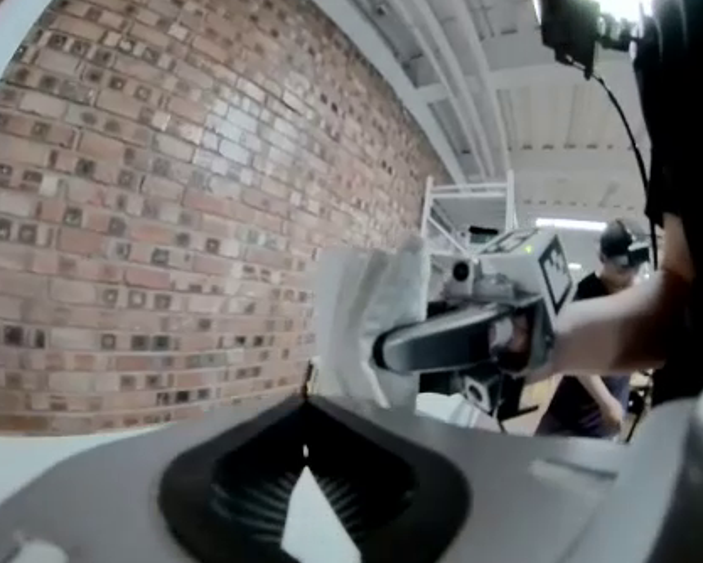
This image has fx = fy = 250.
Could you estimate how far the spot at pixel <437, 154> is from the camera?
219.1 cm.

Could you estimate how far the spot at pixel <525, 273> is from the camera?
18.4 cm.

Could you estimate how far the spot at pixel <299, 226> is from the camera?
92.0 cm.

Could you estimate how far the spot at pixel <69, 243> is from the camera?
33.9 cm.

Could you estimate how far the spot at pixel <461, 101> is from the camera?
177.1 cm.

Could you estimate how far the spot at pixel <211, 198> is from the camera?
62.2 cm.

